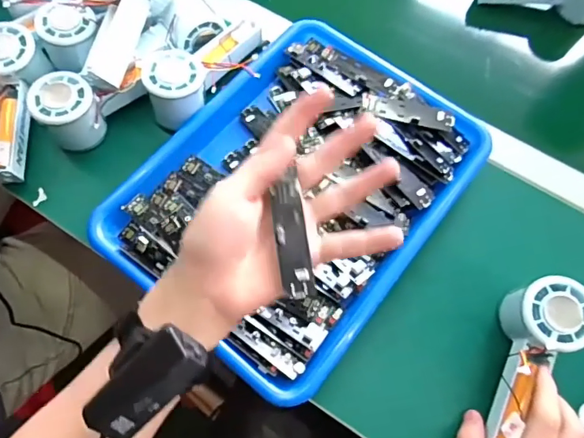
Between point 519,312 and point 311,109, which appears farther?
point 519,312

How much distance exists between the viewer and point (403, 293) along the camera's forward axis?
0.445m

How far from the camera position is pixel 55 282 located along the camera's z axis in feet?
1.930

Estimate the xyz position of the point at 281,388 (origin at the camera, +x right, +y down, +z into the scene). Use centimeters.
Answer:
(-0.8, 13.5, 36.6)

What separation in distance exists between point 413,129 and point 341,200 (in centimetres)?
18.1

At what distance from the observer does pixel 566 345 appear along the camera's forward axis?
35.2 cm

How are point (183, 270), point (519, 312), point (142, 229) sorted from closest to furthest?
point (183, 270)
point (519, 312)
point (142, 229)

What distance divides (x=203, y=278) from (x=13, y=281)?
0.423 m

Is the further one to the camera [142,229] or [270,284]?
[142,229]

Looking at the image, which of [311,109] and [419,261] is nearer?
[311,109]

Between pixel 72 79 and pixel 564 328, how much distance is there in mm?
482

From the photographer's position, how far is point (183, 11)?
475 mm

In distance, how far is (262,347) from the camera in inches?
15.05

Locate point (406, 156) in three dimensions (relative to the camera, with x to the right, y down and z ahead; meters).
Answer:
(0.110, -0.060, 0.439)

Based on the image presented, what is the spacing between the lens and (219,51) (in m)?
0.478

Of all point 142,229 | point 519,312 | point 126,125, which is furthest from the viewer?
point 126,125

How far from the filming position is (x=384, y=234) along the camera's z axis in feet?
0.943

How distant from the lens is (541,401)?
33.5 cm

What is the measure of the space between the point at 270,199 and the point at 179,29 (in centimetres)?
27.1

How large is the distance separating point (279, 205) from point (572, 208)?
322mm

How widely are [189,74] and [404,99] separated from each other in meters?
0.215

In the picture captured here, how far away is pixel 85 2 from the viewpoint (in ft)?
1.533

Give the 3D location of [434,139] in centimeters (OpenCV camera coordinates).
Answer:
(14.4, -8.0, 46.0)
